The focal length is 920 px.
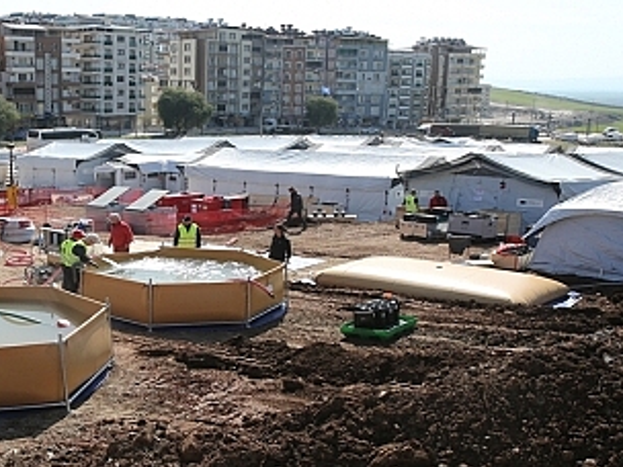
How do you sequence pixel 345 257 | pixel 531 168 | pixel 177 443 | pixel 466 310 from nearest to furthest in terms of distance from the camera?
1. pixel 177 443
2. pixel 466 310
3. pixel 345 257
4. pixel 531 168

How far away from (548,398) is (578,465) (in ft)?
3.13

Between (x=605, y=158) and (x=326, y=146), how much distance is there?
1436cm

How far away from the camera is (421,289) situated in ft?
61.6

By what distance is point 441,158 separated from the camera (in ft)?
119

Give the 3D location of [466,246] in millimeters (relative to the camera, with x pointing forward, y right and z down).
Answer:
(24674, 3932, 347)

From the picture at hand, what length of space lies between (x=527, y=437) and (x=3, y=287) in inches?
387

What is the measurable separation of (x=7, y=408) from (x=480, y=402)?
5.60 m

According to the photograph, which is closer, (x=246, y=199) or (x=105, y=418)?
(x=105, y=418)

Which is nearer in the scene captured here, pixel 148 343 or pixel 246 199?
pixel 148 343

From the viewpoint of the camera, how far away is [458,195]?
32966 millimetres

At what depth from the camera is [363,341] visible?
1526cm

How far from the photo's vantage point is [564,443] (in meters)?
9.14

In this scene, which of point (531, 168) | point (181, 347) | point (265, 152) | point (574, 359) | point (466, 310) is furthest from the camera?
point (265, 152)

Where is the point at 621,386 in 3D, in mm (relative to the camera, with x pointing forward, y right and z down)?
(10096, 3165, 1582)

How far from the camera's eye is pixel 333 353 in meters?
13.8

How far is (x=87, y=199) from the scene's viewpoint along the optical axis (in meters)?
36.2

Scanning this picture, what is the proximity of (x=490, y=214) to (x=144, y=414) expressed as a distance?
19277 mm

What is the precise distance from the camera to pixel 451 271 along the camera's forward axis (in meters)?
19.8

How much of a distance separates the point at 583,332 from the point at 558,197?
15.3 m

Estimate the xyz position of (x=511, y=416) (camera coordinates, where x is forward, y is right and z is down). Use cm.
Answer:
(937, 192, 179)

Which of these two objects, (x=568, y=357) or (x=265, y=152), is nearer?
(x=568, y=357)

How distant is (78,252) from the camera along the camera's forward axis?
17.3 metres
